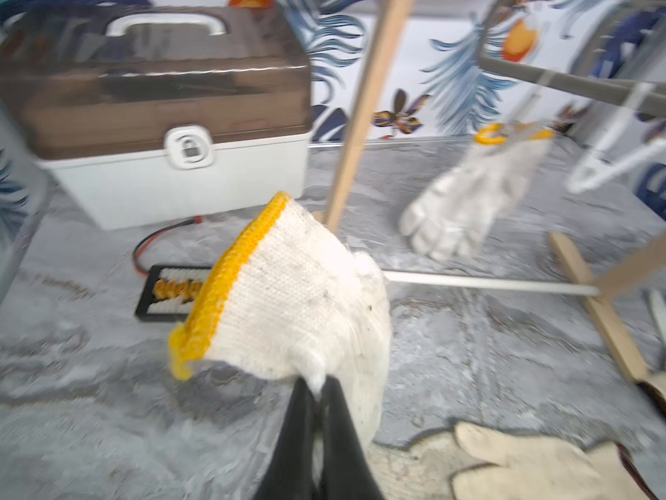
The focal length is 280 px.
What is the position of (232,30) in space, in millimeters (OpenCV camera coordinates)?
(-123, -251, 324)

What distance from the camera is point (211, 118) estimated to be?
0.313 meters

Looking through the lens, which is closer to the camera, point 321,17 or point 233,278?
point 233,278

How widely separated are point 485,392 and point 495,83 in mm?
577

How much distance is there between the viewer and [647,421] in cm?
36.4

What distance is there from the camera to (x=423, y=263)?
1.452 ft

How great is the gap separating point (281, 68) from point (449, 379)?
0.396m

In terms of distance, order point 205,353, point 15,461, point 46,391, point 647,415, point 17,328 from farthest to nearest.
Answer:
point 647,415 → point 17,328 → point 46,391 → point 15,461 → point 205,353

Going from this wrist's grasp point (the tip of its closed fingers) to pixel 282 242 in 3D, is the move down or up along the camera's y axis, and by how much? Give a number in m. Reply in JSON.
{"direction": "up", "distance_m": 0.049}

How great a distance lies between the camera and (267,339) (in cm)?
9.9

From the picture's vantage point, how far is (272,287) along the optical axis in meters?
0.102

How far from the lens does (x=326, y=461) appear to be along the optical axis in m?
0.064

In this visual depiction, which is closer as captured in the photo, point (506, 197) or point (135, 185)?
point (135, 185)

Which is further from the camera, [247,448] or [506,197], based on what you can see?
[506,197]

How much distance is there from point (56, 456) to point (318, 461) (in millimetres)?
351

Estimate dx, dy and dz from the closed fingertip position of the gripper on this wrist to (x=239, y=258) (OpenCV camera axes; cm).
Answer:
(-3.0, -4.3, 0.4)

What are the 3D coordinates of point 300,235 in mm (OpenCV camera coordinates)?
(-13, -6, 112)

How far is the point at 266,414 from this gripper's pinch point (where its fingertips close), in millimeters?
251

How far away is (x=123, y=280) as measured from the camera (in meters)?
0.361

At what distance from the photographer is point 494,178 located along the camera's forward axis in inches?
14.30

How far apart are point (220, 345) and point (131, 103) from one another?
1.004ft

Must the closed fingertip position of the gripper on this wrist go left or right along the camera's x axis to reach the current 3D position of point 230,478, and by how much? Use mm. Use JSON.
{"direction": "left", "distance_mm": 95}

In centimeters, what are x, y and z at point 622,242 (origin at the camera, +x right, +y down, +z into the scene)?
(52.6, -1.4, 53.3)

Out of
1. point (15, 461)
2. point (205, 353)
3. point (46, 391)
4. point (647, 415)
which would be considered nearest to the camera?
point (205, 353)

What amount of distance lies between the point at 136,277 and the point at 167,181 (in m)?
0.128

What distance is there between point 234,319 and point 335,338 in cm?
3.6

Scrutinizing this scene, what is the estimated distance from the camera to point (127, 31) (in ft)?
0.968
